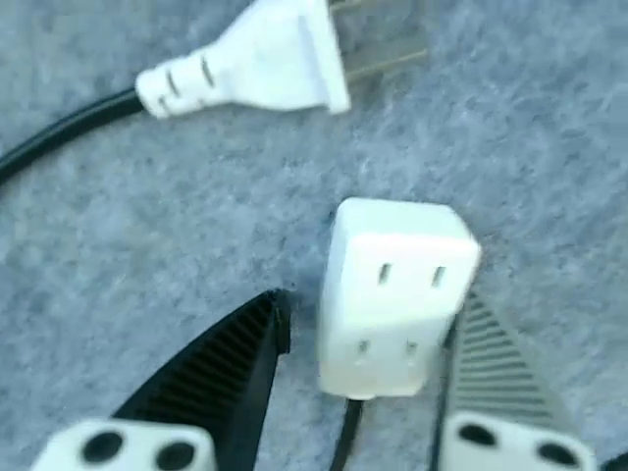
[request] Tell me how far into the scene point x=427, y=74 sits, measured from the camera.
A) 3.8 inches
B) 1.9 inches
C) 1.0 inches
[reply] A) 3.8 inches
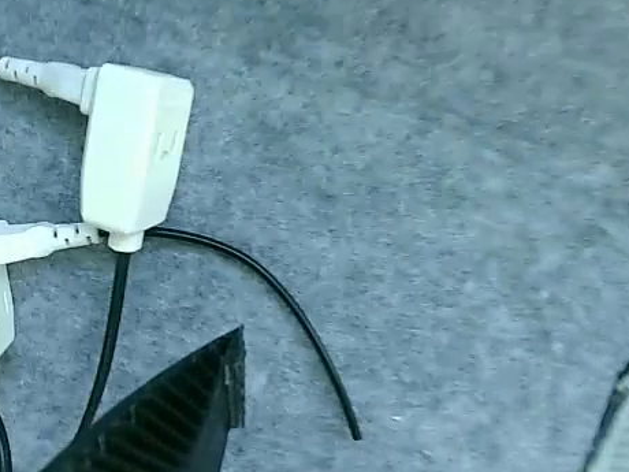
[request] Tell me how far into the scene point x=10, y=32 sits, measured from the camera.
A) 2.9 inches
B) 7.7 inches
C) 4.7 inches
[reply] B) 7.7 inches
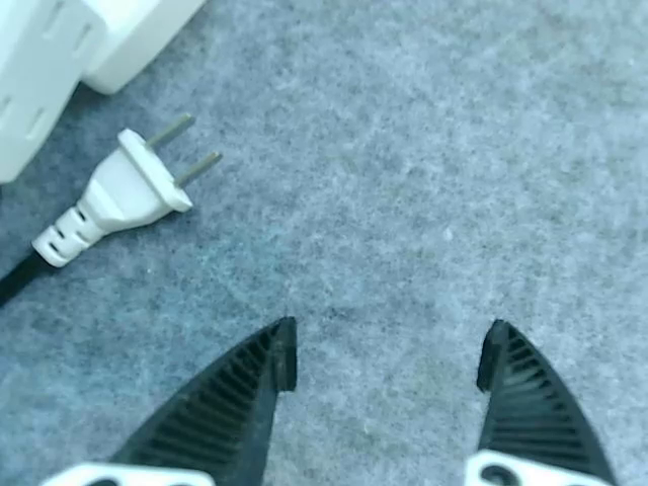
[request] Tell me how far into the scene point x=171, y=284 sits, measured from the camera.
A) 5.0 inches
B) 2.7 inches
[reply] A) 5.0 inches
